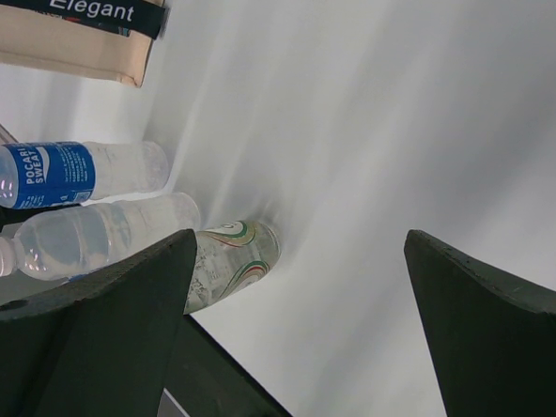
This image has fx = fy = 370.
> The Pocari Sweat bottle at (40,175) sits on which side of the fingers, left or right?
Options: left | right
left
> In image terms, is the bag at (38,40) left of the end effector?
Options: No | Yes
Yes
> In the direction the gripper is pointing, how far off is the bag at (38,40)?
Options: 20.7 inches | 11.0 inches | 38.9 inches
11.0 inches
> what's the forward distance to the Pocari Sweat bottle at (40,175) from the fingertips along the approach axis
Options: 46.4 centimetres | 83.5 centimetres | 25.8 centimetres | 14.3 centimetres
14.3 centimetres
